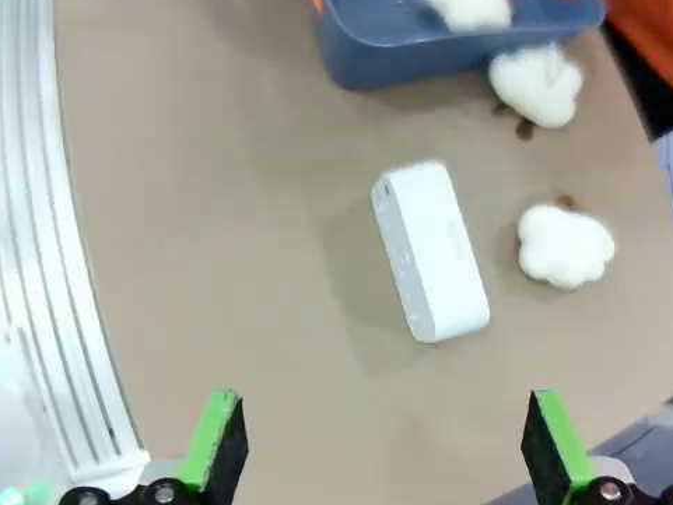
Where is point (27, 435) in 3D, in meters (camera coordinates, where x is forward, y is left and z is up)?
(0.464, 0.344, -0.197)

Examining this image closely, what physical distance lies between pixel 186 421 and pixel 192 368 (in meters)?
0.045

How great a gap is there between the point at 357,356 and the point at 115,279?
21.4 centimetres

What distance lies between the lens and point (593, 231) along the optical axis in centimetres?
43.0

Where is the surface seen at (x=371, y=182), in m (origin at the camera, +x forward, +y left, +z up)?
(0.445, -0.030, 0.062)

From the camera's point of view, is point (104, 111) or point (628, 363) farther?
point (628, 363)

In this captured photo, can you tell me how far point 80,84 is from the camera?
42.1 centimetres

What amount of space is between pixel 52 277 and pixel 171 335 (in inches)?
9.18

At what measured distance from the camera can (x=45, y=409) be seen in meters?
0.503

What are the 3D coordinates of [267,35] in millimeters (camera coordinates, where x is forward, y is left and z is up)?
(455, 67, 207)

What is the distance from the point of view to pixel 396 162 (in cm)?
45.1

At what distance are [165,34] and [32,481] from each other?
499 mm

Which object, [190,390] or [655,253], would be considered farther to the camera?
[655,253]

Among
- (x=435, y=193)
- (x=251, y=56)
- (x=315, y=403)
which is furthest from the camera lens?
(x=251, y=56)

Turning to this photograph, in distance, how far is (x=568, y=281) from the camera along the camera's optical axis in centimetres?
42.6

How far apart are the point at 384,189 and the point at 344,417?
19.1cm

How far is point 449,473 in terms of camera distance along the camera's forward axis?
0.415 meters

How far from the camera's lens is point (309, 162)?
1.442ft

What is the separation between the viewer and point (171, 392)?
392 millimetres

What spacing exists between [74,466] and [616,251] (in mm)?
647

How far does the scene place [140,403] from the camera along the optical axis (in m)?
0.387

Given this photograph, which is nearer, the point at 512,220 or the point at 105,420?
the point at 512,220

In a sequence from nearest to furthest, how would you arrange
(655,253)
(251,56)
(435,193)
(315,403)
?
1. (435,193)
2. (315,403)
3. (251,56)
4. (655,253)
